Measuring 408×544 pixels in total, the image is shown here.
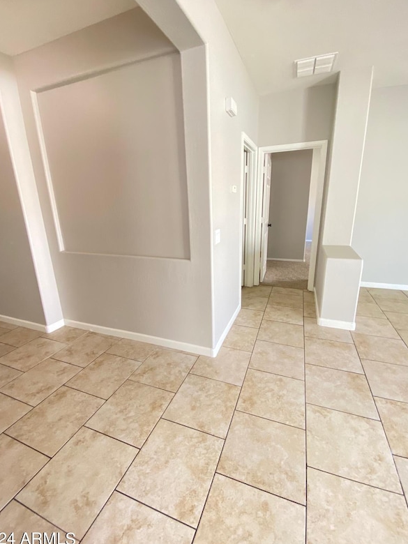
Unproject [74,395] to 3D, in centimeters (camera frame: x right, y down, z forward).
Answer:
(-100, 96, 189)

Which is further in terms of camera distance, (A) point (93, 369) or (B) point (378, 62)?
(B) point (378, 62)

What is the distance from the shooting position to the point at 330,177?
9.73 feet

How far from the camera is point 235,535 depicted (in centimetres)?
109

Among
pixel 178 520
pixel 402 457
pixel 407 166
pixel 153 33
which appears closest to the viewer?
pixel 178 520

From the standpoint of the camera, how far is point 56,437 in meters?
1.56

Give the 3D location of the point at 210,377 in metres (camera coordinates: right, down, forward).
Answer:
(0.05, 0.87, 2.04)

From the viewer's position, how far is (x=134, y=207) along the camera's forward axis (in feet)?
7.16

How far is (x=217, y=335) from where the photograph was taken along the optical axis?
7.74ft

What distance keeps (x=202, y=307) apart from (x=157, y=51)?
2.01 meters

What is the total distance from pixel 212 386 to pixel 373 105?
4.08 metres

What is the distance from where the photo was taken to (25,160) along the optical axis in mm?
2430

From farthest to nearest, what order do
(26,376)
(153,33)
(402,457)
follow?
1. (26,376)
2. (153,33)
3. (402,457)

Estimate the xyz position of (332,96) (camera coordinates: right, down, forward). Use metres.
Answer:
(1.59, -2.18, 3.01)

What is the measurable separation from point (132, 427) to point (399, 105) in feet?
15.5

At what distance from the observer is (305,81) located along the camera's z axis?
294 centimetres

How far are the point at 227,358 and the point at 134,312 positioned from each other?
104cm

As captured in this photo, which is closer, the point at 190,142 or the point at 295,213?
the point at 190,142

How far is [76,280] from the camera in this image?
2.70 metres

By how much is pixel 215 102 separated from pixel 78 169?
4.58 feet

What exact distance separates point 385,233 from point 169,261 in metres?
3.39

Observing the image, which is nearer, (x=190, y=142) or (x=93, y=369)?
(x=190, y=142)

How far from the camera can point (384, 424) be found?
5.28 feet
